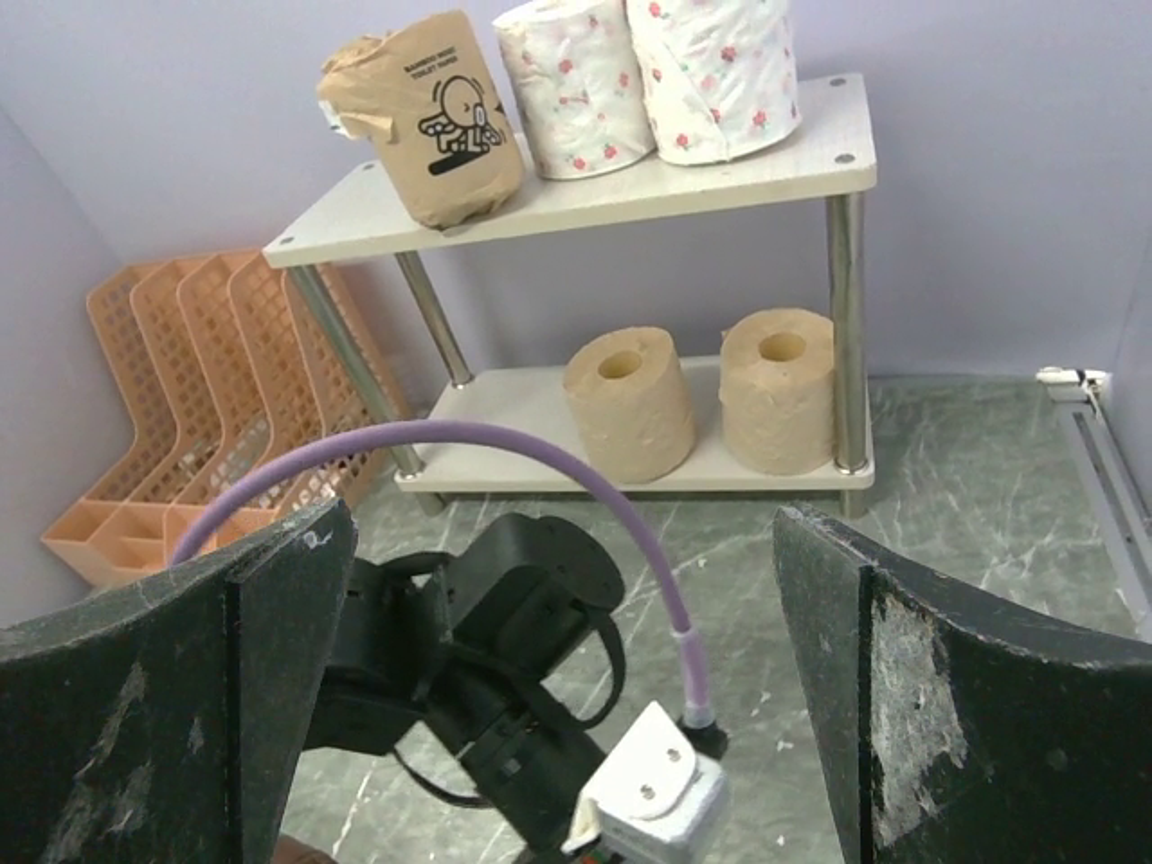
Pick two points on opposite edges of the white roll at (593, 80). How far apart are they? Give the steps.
True size ≈ 9.2 cm
Edge pixels: (517, 99), (638, 70)
Size in the image = sqrt((638 - 517)^2 + (99 - 70)^2) = 124 px
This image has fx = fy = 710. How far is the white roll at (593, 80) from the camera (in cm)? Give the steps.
Depth = focal length * true size / size in the image = 710 * 9.2 / 124 = 52.7 cm
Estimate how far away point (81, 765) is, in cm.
7.1
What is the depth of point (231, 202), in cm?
86.2
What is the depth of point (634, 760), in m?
0.284
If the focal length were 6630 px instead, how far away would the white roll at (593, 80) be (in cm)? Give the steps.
Depth = focal length * true size / size in the image = 6630 * 9.2 / 124 = 491.9 cm
